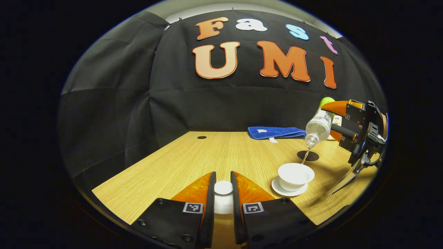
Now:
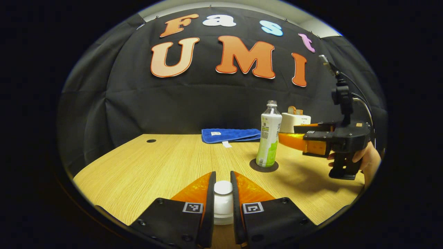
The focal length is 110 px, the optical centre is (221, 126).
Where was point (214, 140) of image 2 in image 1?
[262, 136]
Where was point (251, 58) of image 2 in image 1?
[289, 62]
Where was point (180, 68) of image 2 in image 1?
[226, 71]
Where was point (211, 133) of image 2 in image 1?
[258, 130]
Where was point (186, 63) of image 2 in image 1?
[232, 66]
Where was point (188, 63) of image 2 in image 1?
[234, 66]
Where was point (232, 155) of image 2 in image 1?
[281, 149]
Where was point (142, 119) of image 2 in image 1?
[189, 117]
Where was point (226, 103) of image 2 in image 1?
[270, 103]
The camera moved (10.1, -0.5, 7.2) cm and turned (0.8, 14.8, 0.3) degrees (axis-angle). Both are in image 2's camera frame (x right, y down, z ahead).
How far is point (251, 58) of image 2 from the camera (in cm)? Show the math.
Same point in image 1: (289, 62)
Lens distortion: too large to triangulate
Depth by eye ≈ 48.1 cm
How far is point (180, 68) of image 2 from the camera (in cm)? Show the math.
Same point in image 1: (226, 71)
Lens distortion: too large to triangulate
Depth by eye ≈ 47.6 cm
